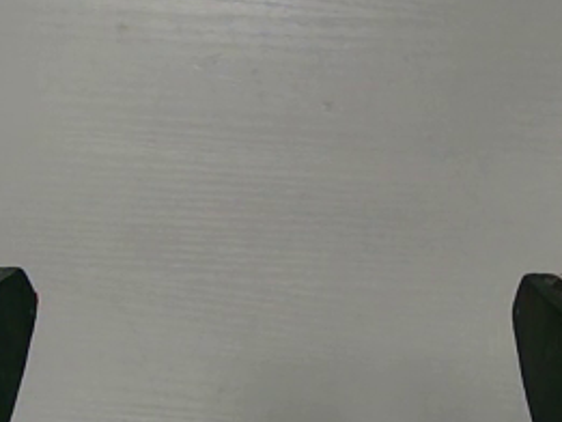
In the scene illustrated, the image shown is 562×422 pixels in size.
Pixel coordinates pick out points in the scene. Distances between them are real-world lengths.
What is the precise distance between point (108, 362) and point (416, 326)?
0.108 metres

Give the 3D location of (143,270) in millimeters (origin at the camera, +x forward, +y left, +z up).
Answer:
(295, 48, -20)

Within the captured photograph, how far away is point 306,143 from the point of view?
290mm

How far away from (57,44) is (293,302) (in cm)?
12.1

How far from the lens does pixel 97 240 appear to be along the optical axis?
0.295 metres

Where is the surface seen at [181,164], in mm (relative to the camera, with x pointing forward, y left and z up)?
(292, 34, 16)

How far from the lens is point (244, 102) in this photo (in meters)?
0.290

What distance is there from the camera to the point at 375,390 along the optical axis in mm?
294

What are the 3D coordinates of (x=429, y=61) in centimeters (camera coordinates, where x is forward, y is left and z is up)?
(28.7, -5.1, 5.1)

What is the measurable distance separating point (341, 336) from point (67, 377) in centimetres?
9.7

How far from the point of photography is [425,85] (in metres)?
0.287

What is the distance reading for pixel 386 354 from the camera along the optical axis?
0.293 m

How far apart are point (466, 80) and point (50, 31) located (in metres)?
0.144

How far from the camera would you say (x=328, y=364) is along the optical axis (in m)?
0.294

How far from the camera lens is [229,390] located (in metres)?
0.296

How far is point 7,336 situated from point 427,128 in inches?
7.21

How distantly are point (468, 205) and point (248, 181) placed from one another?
7.6 cm

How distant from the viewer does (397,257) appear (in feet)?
0.955
